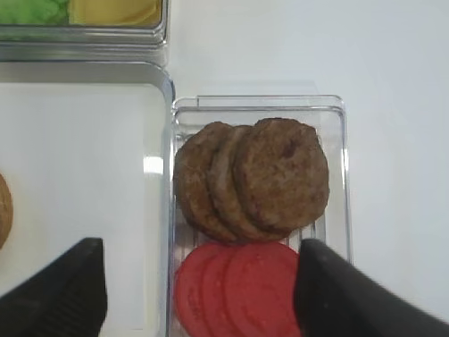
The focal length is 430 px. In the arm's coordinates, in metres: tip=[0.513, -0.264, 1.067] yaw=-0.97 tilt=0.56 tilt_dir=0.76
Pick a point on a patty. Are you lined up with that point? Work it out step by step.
Patty: at (280, 165)
Spot straight below the gripper: (225, 263)
Error right in the image ≈ 0.042 m
Error up in the image ≈ 0.073 m
Image right, in the arm's axes = (cos(yaw), sin(yaw)) = (cos(-0.97), sin(-0.97)) = (0.565, -0.825)
Image up, in the arm's axes = (-sin(yaw), cos(yaw)) = (0.825, 0.565)
Move = error right * image right + error up * image up = 0.042 * (0.565, -0.825) + 0.073 * (0.825, 0.565) = (0.084, 0.007) m
Goal = tip + move = (0.513, -0.264) + (0.084, 0.007) = (0.597, -0.257) m
Distance to move = sqrt(0.084^2 + 0.007^2) = 0.084 m
Lined up (within 0.02 m)? 0.084 >= 0.02, so no
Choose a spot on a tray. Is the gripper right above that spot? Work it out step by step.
Tray: at (73, 132)
Spot straight below the gripper: (225, 263)
Error right in the image ≈ -0.135 m
Error up in the image ≈ 0.112 m
Image right, in the arm's axes = (cos(yaw), sin(yaw)) = (cos(-0.97), sin(-0.97)) = (0.565, -0.825)
Image up, in the arm's axes = (-sin(yaw), cos(yaw)) = (0.825, 0.565)
Move = error right * image right + error up * image up = -0.135 * (0.565, -0.825) + 0.112 * (0.825, 0.565) = (0.016, 0.175) m
Goal = tip + move = (0.513, -0.264) + (0.016, 0.175) = (0.529, -0.089) m
Distance to move = sqrt(0.016^2 + 0.175^2) = 0.176 m
Lined up (within 0.02 m)? 0.176 >= 0.02, so no
